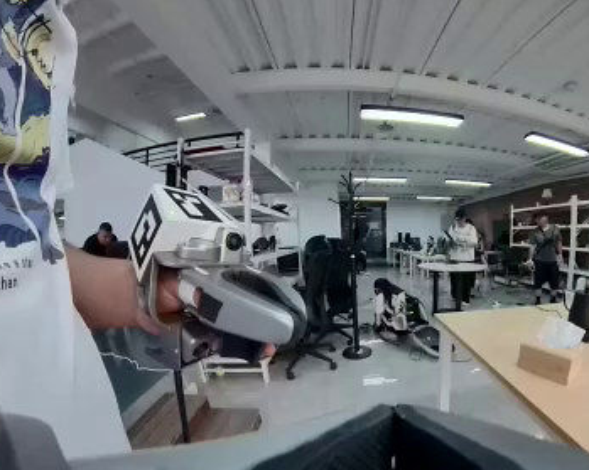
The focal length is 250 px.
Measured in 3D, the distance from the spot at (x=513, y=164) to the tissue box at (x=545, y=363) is 5.29 m.
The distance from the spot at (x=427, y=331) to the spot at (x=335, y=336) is 1.08 m.
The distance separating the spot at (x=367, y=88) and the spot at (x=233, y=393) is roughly 3.05 m.
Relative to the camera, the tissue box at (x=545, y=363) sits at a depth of 0.38 m.
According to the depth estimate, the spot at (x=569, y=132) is 2.25 m from the camera.
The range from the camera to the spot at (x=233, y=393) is 1.87 m.
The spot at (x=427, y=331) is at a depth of 2.17 m.
